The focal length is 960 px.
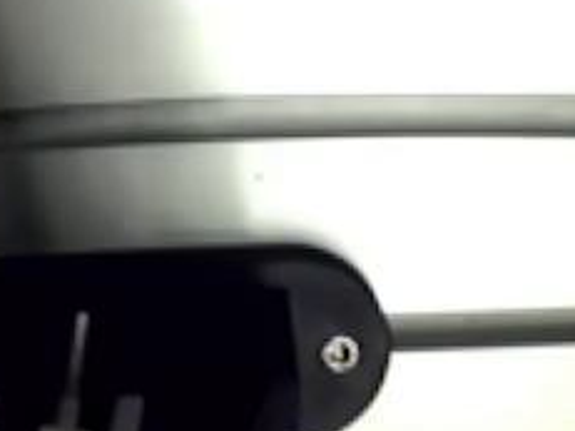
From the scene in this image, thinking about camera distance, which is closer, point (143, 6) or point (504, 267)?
point (143, 6)

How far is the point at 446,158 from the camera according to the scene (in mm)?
206

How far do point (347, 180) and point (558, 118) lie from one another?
5.2cm

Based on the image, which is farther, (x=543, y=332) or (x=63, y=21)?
(x=543, y=332)

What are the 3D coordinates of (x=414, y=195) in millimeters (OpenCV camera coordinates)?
(27, -4, 207)

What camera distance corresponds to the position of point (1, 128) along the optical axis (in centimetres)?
20.2

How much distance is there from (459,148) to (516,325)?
48 millimetres

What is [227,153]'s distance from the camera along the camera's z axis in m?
0.202

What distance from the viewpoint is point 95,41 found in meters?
0.193

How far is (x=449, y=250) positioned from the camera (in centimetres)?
21.1

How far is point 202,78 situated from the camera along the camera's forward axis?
197 millimetres

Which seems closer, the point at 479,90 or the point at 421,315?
the point at 479,90

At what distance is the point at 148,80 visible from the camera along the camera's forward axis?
0.643 ft

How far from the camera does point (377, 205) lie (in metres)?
0.207

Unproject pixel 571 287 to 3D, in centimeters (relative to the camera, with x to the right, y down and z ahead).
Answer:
(6.6, 1.6, 21.5)

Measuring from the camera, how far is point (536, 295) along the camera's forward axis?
21.5 cm

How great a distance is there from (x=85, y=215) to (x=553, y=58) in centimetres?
10.7

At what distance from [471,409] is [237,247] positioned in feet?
0.228

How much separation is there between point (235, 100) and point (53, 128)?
0.130 ft

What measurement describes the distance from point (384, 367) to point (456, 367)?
25 mm

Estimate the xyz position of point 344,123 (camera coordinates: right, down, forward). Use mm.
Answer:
(12, -20, 208)
